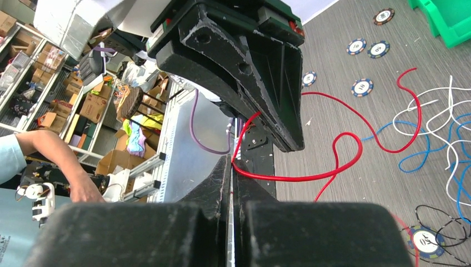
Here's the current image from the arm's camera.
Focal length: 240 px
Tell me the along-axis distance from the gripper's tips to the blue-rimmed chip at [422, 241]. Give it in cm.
1.1cm
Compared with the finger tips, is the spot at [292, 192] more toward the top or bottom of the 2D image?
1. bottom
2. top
1.
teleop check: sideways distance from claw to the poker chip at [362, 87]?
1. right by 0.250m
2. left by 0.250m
1.
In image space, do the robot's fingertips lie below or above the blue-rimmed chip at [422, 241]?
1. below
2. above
2.
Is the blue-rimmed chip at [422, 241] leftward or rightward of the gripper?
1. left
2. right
2.
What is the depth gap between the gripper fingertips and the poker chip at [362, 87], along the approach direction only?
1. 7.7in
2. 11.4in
2.
